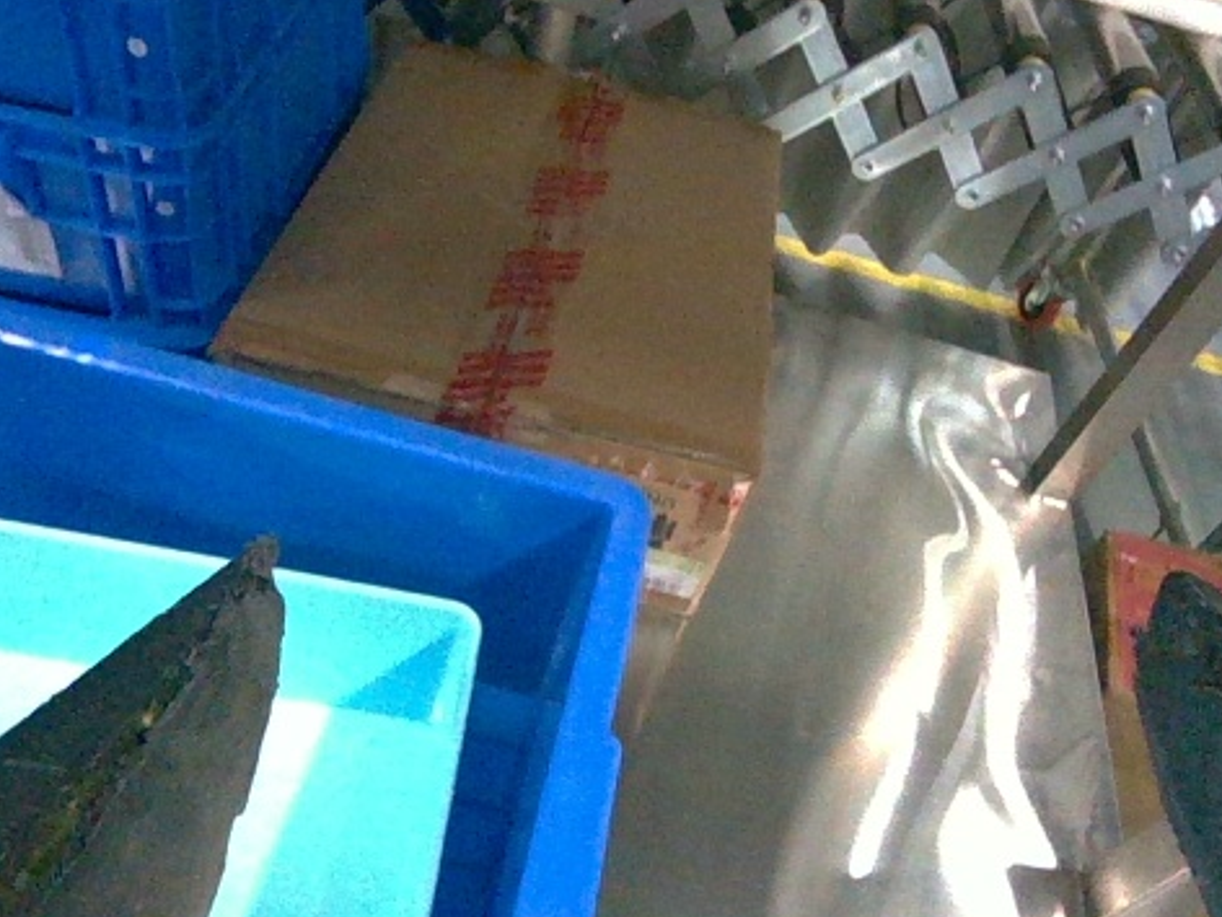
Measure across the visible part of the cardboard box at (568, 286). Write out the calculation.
True size ≈ 38.8 cm
Edge pixels: (336, 157), (761, 394)
Size in the image = √((761 - 336)² + (394 - 157)²) = 487 px
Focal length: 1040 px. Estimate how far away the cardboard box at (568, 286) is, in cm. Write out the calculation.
Depth = focal length × true size / size in the image = 1040 × 38.8 / 487 = 82.9 cm
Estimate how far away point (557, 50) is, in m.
0.981
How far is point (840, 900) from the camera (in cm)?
69.3
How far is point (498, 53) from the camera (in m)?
1.009
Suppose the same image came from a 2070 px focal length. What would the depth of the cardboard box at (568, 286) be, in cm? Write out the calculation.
Depth = focal length × true size / size in the image = 2070 × 38.8 / 487 = 164.9 cm
